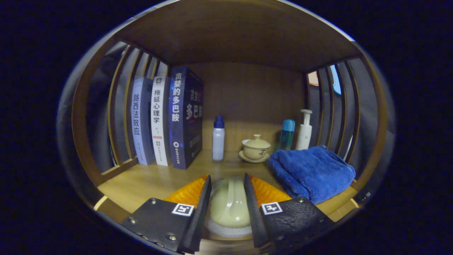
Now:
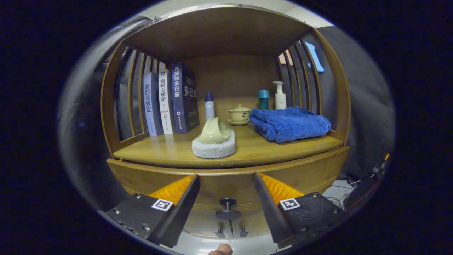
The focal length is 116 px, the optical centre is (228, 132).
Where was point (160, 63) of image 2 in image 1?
[161, 63]
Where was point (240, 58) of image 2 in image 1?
[264, 71]
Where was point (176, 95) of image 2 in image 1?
[174, 119]
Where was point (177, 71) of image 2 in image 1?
[178, 80]
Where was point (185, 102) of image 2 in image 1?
[186, 128]
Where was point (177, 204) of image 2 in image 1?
on the gripper
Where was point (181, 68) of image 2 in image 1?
[185, 76]
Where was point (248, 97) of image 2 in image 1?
[266, 124]
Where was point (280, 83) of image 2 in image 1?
[309, 112]
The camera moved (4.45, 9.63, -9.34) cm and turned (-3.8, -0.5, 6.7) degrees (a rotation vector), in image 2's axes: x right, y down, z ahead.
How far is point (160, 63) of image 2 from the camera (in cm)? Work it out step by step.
Same point in image 1: (161, 63)
Lens distortion: too large to triangulate
Depth ≈ 36.3 cm
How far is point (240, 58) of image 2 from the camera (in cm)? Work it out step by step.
Same point in image 1: (264, 71)
Lens distortion: too large to triangulate
Depth ≈ 43.0 cm
